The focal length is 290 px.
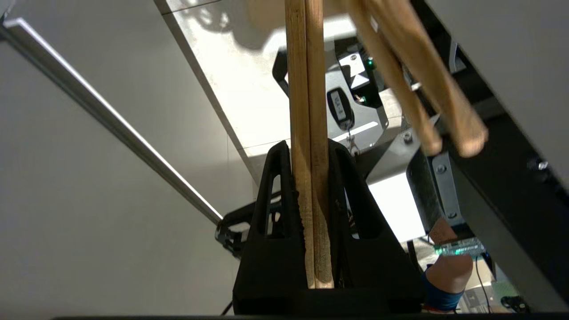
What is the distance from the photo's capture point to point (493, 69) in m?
0.13

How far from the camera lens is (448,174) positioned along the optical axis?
32.5 centimetres

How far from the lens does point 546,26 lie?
10.2 centimetres

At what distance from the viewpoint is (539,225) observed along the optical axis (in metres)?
0.23

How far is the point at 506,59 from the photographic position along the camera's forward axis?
0.12 m

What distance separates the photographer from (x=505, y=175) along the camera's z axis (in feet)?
0.86

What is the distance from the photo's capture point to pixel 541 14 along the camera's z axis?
10.1cm

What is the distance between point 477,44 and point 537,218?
0.18 meters

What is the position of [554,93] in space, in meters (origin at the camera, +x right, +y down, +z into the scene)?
(0.102, -0.027, 0.108)

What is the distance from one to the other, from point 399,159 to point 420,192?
0.05 metres

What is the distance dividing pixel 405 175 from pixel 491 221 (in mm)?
90

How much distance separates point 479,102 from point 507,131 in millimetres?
46

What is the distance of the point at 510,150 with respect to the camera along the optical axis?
0.27 m

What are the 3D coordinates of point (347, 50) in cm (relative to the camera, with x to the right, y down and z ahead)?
(13.7, -24.8, 61.8)

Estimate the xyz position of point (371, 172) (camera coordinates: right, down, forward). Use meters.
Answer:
(0.104, 0.008, 0.343)

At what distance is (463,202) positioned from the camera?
332mm
